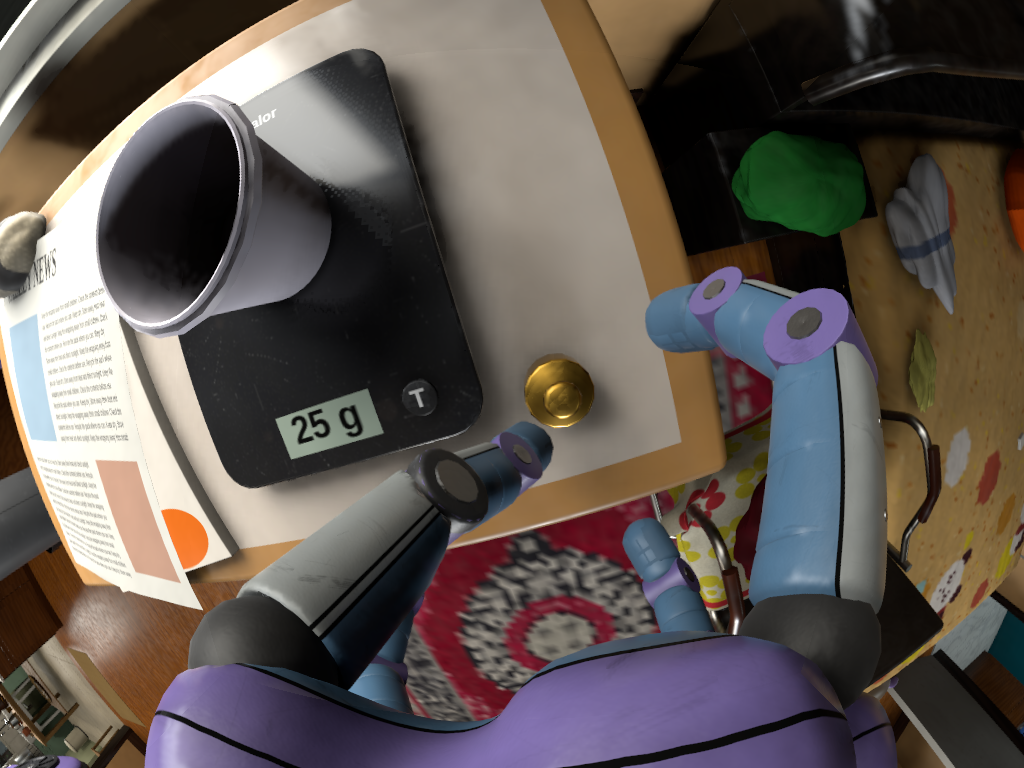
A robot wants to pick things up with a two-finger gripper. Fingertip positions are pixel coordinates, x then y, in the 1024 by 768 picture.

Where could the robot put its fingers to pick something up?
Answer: [[519, 408], [599, 378]]

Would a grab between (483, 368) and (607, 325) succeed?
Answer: No

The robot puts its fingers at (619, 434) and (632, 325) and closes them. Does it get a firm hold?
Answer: No

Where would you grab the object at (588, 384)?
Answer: [[506, 408], [605, 363]]

